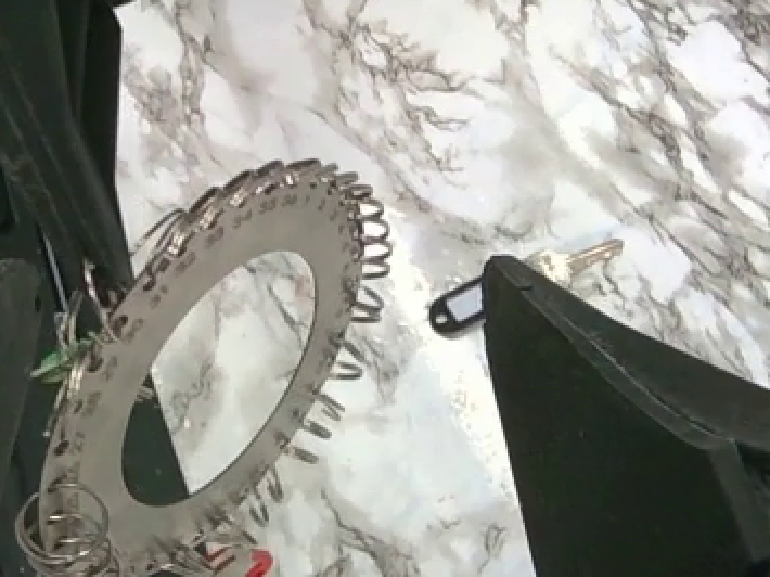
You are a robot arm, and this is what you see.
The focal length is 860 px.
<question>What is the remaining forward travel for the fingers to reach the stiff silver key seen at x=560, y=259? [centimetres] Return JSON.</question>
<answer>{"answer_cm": 16.3}</answer>
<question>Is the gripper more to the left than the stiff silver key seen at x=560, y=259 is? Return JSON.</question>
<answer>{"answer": true}</answer>
